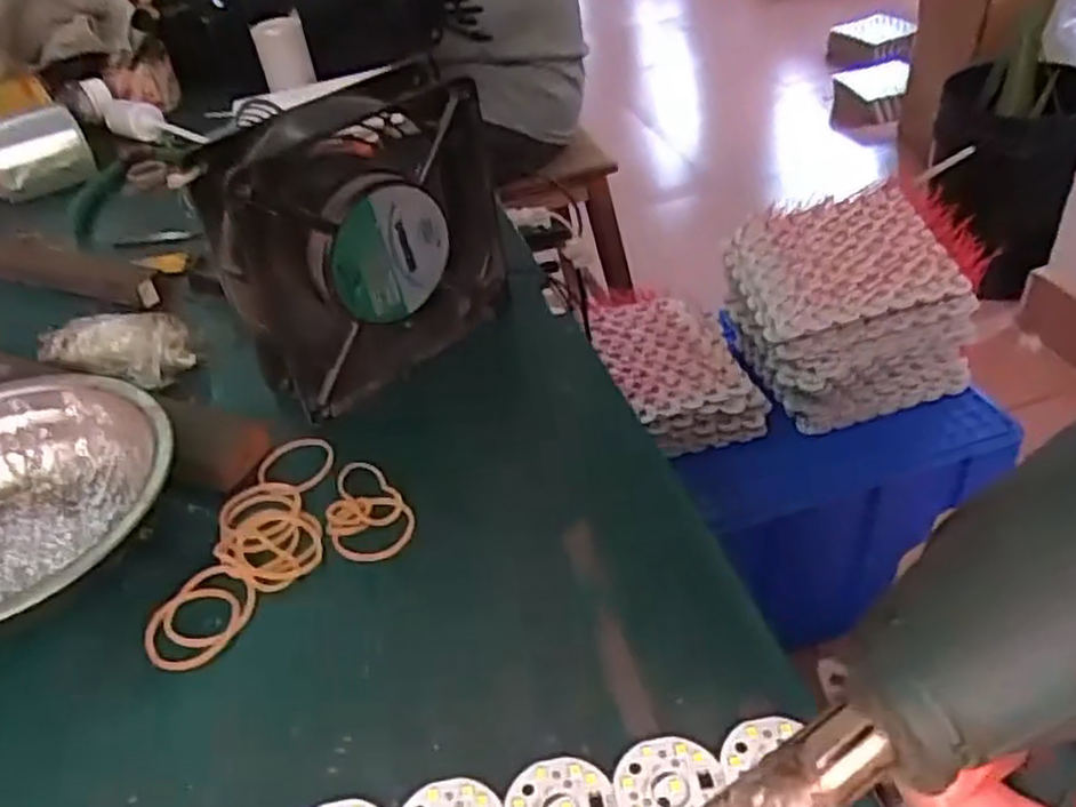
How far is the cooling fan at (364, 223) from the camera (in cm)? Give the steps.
Opposite edges: (220, 285), (490, 174)
Real size ≈ 13.0 cm
Size in pixels = √((490 - 220)² + (285 - 174)²) = 292 px
Focal length ≈ 850 px
Depth = focal length × real size / size in pixels = 850 × 13.0 / 292 = 37.8 cm
